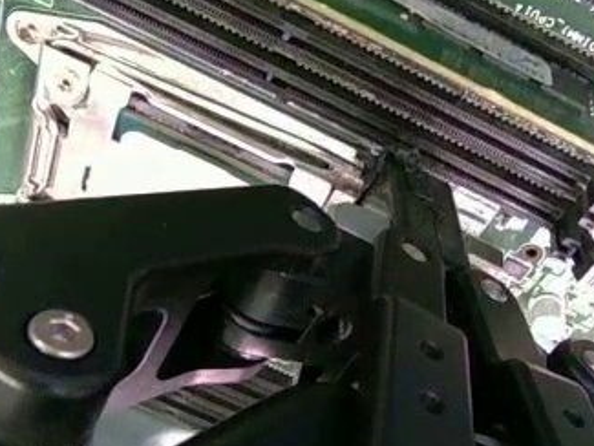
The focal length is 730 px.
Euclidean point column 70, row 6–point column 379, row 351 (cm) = 11.5
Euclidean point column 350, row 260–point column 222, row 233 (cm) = 2.6
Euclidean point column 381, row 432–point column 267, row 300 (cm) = 3.8
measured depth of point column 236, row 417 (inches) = 3.2
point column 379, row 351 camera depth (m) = 0.089
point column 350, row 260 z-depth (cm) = 11.9
